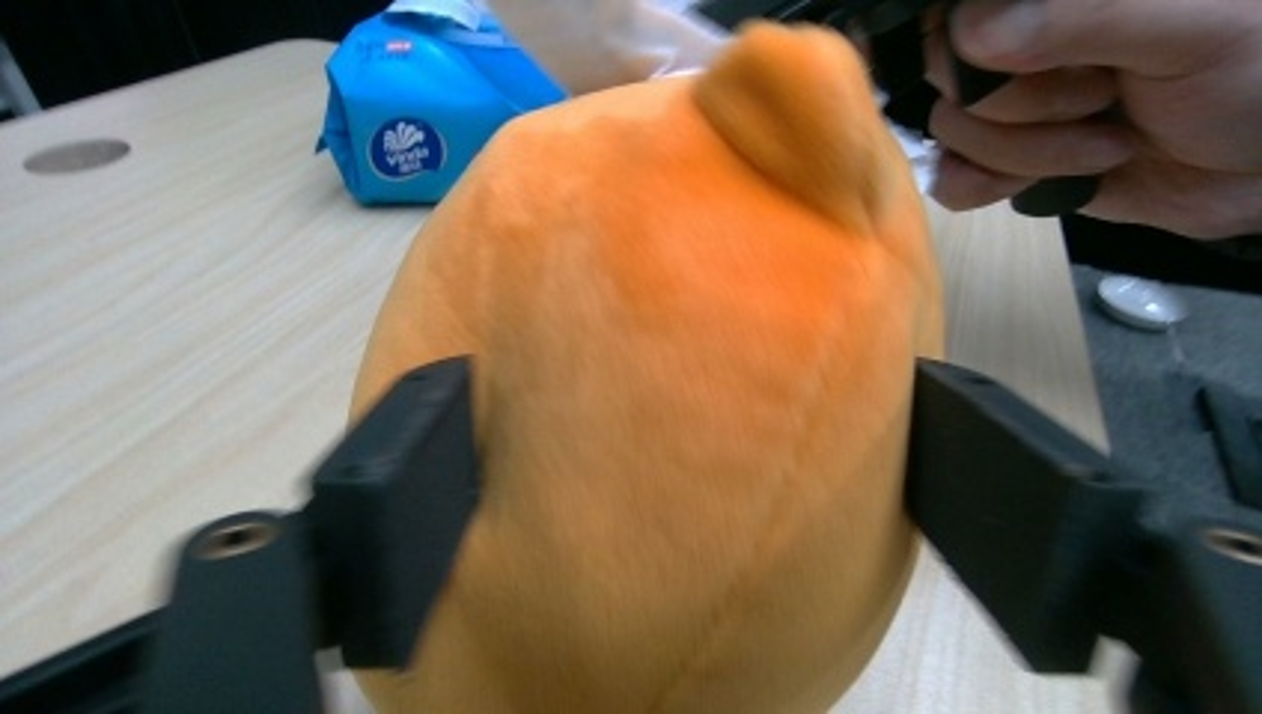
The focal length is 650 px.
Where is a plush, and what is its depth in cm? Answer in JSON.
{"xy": [671, 269], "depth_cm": 8.0}
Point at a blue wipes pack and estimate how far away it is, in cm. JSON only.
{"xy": [436, 78], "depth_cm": 29.2}
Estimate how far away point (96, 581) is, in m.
0.166
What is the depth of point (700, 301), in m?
0.079
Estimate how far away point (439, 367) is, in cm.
8.5
